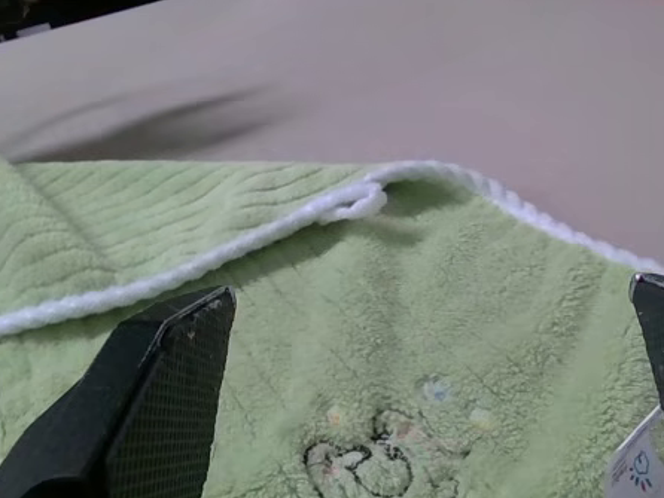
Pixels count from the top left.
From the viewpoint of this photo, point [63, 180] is 34.1 centimeters away.
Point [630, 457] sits 14.1 centimeters from the camera.
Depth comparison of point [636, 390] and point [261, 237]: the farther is point [261, 237].
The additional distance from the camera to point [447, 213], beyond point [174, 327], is 18.1 centimeters.
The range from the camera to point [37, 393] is 22.1 centimeters.
